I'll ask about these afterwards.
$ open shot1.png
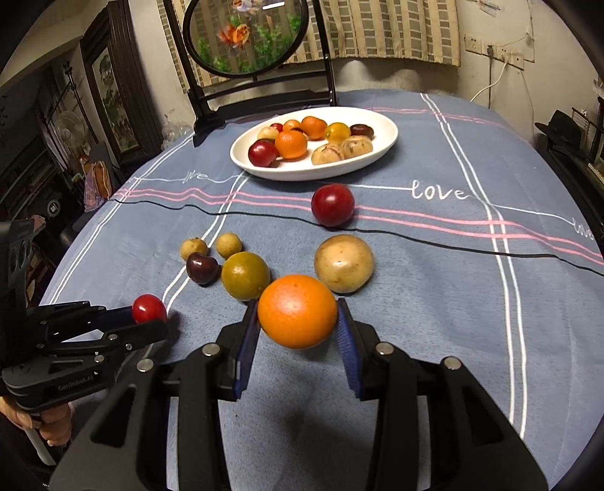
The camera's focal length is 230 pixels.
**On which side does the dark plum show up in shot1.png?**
left

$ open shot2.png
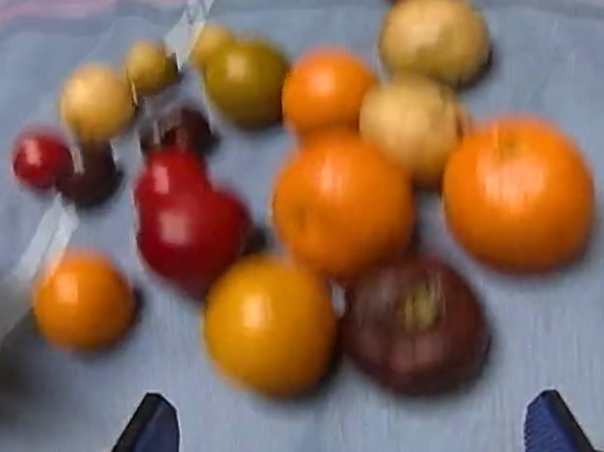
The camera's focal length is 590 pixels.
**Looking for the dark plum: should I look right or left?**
right

